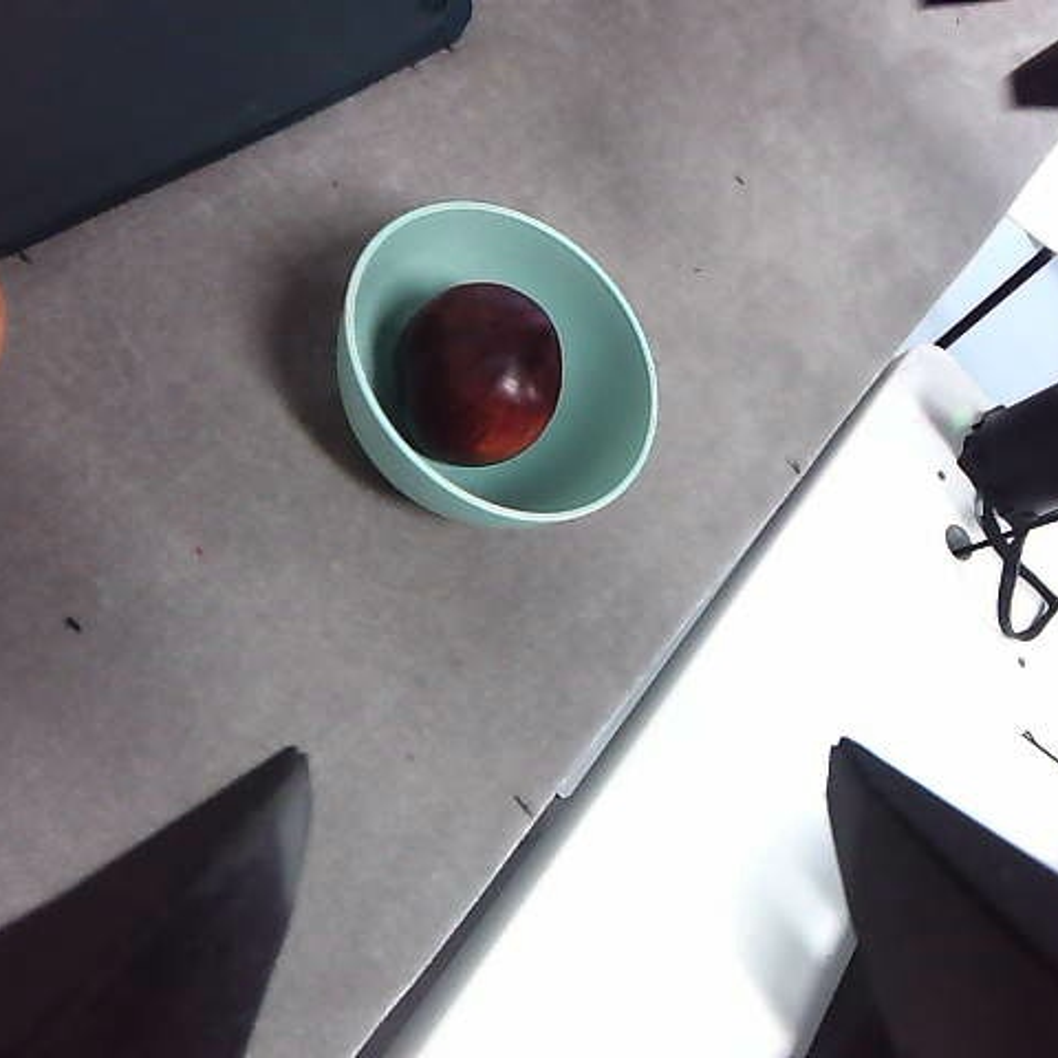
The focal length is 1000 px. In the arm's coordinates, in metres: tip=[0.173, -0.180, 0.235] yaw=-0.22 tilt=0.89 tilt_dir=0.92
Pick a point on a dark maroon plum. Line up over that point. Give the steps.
Dark maroon plum: pixel (479, 351)
Spot straight below the gripper: (246, 903)
Offset right in the image ≈ 0.043 m
Offset up in the image ≈ 0.173 m
Image right, in the arm's axes = (cos(yaw), sin(yaw)) = (cos(-0.22), sin(-0.22)) = (0.976, -0.218)
Image up, in the arm's axes = (-sin(yaw), cos(yaw)) = (0.218, 0.976)
Move = offset right · image right + offset up · image up = 0.043 · (0.976, -0.218) + 0.173 · (0.218, 0.976) = (0.080, 0.159) m
New position = tip + move = (0.173, -0.180) + (0.080, 0.159) = (0.253, -0.021) m
Distance to move = √(0.080² + 0.159²) = 0.178 m
Lined up before moving (within 0.02 m)? 0.178 ≥ 0.02, so no
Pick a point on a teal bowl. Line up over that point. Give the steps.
Teal bowl: pixel (587, 457)
Spot straight below the gripper: (246, 903)
Offset right in the image ≈ 0.099 m
Offset up in the image ≈ 0.158 m
Image right, in the arm's axes = (cos(yaw), sin(yaw)) = (cos(-0.22), sin(-0.22)) = (0.976, -0.218)
Image up, in the arm's axes = (-sin(yaw), cos(yaw)) = (0.218, 0.976)
Move = offset right · image right + offset up · image up = 0.099 · (0.976, -0.218) + 0.158 · (0.218, 0.976) = (0.131, 0.133) m
New position = tip + move = (0.173, -0.180) + (0.131, 0.133) = (0.304, -0.047) m
Distance to move = √(0.131² + 0.133²) = 0.187 m
Lined up before moving (within 0.02 m)? 0.187 ≥ 0.02, so no
